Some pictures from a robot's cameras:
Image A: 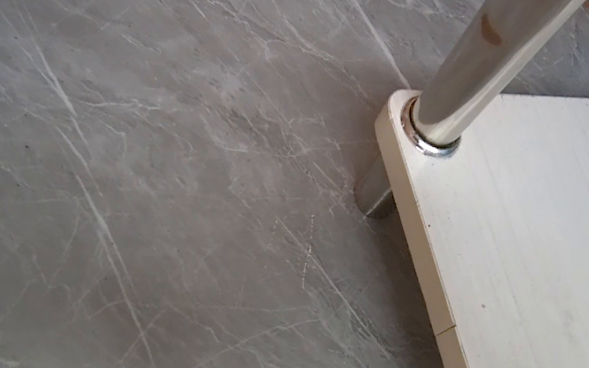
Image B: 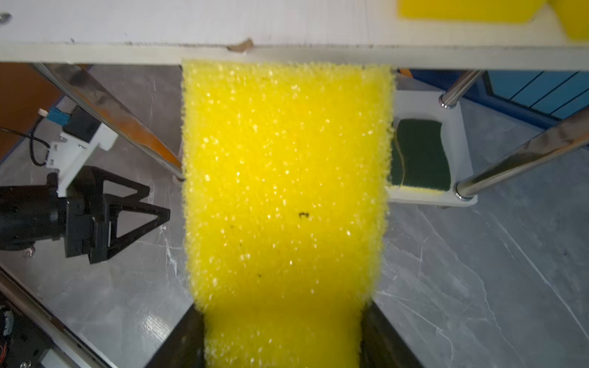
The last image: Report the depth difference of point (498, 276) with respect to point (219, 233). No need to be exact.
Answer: Relative to the camera, point (498, 276) is deeper than point (219, 233) by 13 inches.
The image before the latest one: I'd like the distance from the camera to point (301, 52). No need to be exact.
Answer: Point (301, 52) sits 13 inches from the camera.
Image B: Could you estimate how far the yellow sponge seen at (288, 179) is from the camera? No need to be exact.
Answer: The yellow sponge seen at (288, 179) is at a depth of 3 inches.
